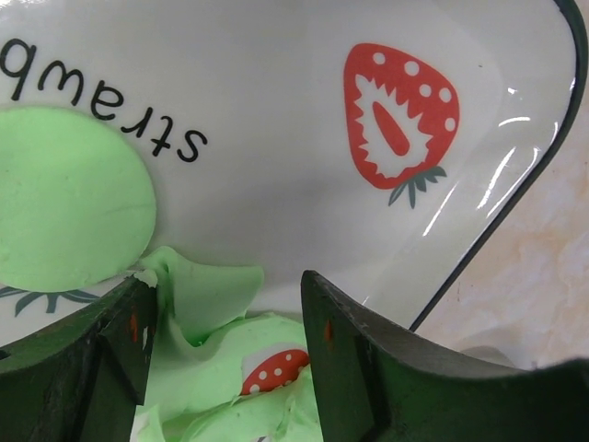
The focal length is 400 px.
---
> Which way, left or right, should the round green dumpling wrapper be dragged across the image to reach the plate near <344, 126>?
Right.
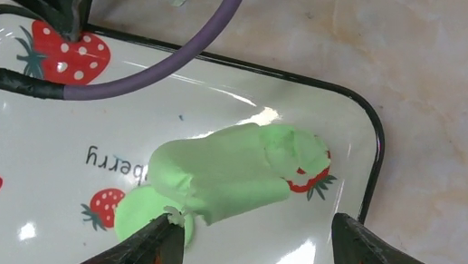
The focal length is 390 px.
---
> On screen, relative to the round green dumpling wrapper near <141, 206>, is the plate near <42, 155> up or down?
Up.
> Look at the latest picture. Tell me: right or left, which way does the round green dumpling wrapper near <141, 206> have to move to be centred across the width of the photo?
Right.
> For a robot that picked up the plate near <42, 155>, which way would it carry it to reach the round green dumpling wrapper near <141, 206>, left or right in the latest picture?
Right.
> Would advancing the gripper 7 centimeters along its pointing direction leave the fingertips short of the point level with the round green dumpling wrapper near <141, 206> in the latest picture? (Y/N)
Y.
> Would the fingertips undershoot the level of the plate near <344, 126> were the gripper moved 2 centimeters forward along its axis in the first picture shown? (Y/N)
Y.
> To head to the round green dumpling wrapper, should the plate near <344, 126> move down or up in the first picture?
Down.
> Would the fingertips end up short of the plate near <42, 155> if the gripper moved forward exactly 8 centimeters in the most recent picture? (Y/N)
Y.
